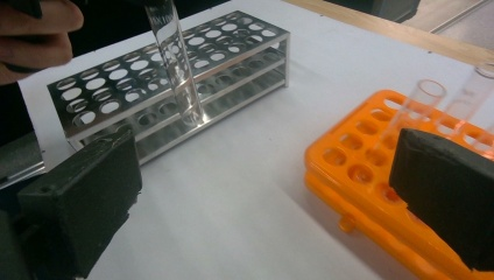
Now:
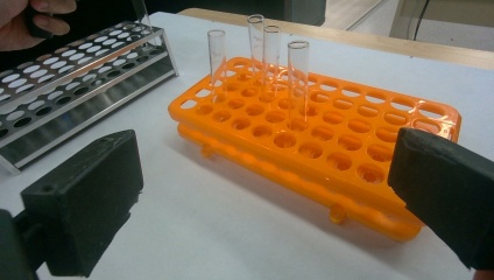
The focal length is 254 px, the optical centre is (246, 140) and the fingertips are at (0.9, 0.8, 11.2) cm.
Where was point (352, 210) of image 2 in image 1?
out of view
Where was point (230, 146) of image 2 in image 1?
[387, 232]
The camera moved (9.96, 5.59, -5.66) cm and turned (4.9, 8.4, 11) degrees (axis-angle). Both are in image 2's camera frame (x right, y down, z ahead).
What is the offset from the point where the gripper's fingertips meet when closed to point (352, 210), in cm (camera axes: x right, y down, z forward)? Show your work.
Match in image 1: out of view, so can't triangulate
Depth ≈ 18.2 cm
Right of the camera = (x - centre x) × depth / focal length = (352 - 246) × 18.2 / 254 = 7.6 cm
Down from the camera = (y - centre y) × depth / focal length = (210 - 140) × 18.2 / 254 = 5.0 cm
Offset = (right, down, depth) - fingertips = (7.6, 5.0, 18.2) - (0.9, 0.8, 11.2) = (6.7, 4.2, 7.0) cm
Between the fingers? no
